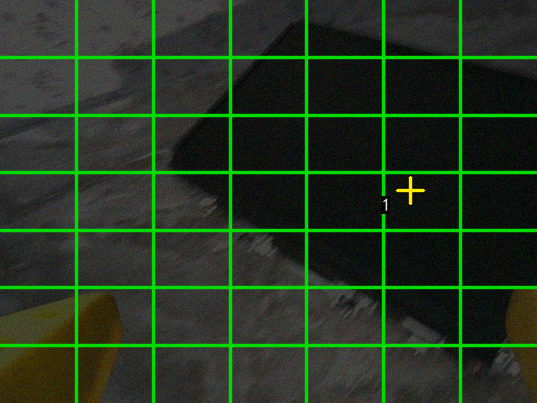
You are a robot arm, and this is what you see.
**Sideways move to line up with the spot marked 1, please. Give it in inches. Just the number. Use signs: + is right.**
2.6

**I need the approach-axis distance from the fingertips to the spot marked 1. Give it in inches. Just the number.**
6.4

